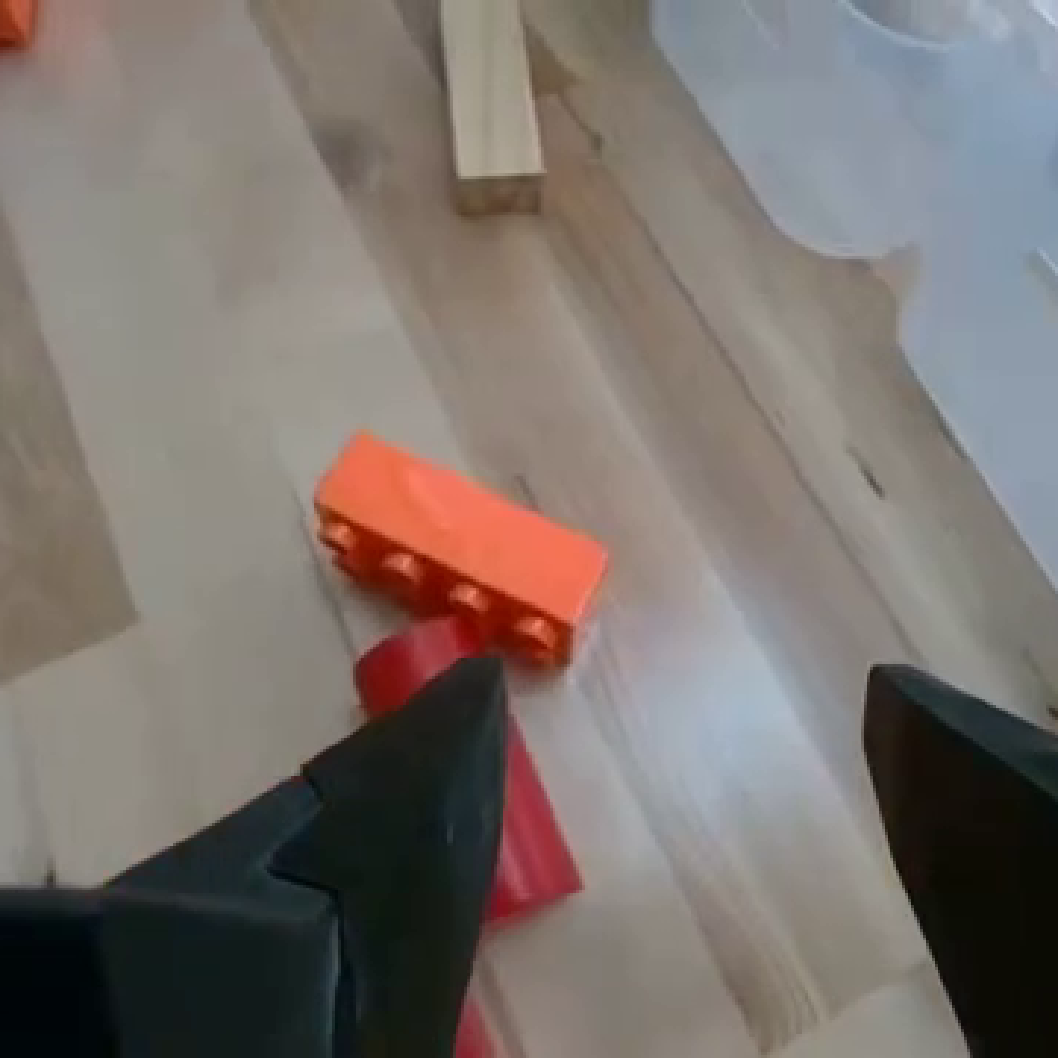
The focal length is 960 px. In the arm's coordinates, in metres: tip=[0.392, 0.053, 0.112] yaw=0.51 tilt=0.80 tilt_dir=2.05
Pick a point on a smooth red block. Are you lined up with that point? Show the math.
Smooth red block: pixel (533, 877)
Going straight down, the gripper lands at: (638, 837)
Error right in the picture ≈ -0.022 m
Error up in the picture ≈ -0.011 m
Picture right, in the arm's axes = (cos(yaw), sin(yaw)) = (cos(0.51), sin(0.51)) = (0.873, 0.488)
Picture up, in the arm's axes = (-sin(yaw), cos(yaw)) = (-0.488, 0.873)
Move = error right · picture right + error up · picture up = -0.022 · (0.873, 0.488) + (-0.011) · (-0.488, 0.873) = (-0.014, -0.020) m
Target = tip + move = (0.392, 0.053) + (-0.014, -0.020) = (0.378, 0.033) m
Length of the move = √((-0.014)² + (-0.020)²) = 0.024 m
Lined up (within 0.02 m)? 0.024 ≥ 0.02, so no
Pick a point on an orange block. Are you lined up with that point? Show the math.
Orange block: pixel (436, 542)
Going straight down, the gripper lands at: (638, 837)
Error right in the picture ≈ -0.045 m
Error up in the picture ≈ 0.055 m
Picture right, in the arm's axes = (cos(yaw), sin(yaw)) = (cos(0.51), sin(0.51)) = (0.873, 0.488)
Picture up, in the arm's axes = (-sin(yaw), cos(yaw)) = (-0.488, 0.873)
Move = error right · picture right + error up · picture up = -0.045 · (0.873, 0.488) + 0.055 · (-0.488, 0.873) = (-0.066, 0.026) m
Target = tip + move = (0.392, 0.053) + (-0.066, 0.026) = (0.326, 0.079) m
Length of the move = √((-0.066)² + 0.026²) = 0.071 m
Lined up (within 0.02 m)? 0.071 ≥ 0.02, so no
